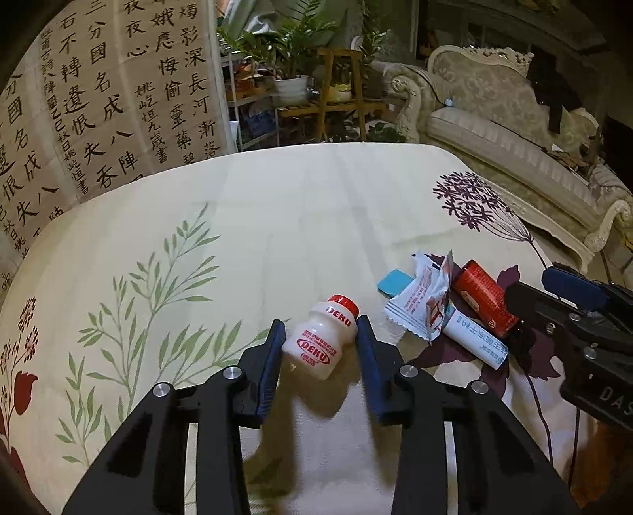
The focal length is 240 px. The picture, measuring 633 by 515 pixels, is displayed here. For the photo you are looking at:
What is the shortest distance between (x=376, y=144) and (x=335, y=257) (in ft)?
0.70

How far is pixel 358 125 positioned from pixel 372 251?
1.17 m

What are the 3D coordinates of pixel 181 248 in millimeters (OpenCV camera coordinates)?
(-112, -15, 175)

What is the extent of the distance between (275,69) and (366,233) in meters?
1.11

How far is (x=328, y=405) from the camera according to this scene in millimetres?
105

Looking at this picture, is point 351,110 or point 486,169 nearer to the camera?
point 351,110

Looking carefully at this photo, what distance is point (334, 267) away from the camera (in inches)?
6.34

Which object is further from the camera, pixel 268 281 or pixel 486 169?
pixel 486 169

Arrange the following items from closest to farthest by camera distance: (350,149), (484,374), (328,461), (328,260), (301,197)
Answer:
(328,461)
(484,374)
(328,260)
(301,197)
(350,149)

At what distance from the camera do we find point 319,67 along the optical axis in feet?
2.72

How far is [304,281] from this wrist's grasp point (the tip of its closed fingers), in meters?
0.04

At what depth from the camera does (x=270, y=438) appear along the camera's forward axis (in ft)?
0.31

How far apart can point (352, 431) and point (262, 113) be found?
1.37 m

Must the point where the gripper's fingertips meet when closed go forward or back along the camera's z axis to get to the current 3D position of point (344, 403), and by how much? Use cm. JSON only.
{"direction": "back", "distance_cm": 2.5}

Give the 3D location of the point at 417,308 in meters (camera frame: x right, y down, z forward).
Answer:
(0.050, 0.022, 0.116)

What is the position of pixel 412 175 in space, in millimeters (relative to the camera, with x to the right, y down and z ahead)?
(103, -100, 240)

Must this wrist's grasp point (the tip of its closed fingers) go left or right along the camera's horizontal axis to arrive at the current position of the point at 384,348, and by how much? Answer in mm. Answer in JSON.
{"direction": "right", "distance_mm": 27}

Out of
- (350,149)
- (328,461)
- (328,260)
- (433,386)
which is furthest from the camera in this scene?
(350,149)

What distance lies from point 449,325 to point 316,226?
0.12 m

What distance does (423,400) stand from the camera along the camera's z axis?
0.06 metres

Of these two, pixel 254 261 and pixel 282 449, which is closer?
pixel 282 449

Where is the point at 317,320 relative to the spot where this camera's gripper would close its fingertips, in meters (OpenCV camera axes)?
(-0.001, -0.010, -0.023)

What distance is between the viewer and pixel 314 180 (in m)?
0.23

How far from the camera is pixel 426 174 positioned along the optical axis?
24.3cm

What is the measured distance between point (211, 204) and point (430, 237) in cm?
19.8

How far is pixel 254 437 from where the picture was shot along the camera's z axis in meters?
0.09

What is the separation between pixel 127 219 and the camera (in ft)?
0.68
